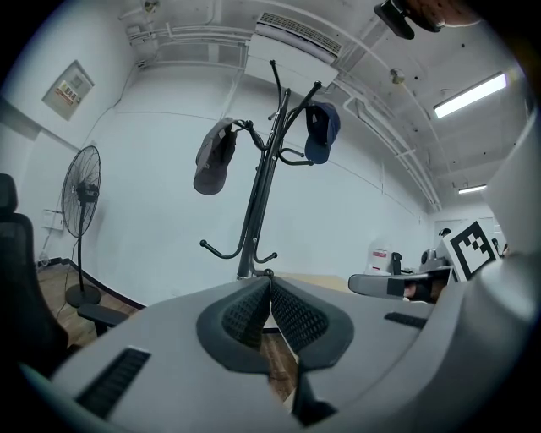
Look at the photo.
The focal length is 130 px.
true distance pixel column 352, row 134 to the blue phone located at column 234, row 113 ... not in this picture
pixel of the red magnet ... not in this picture
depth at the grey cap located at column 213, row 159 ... 0.44 meters
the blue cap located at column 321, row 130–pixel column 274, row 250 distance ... 1.09 meters
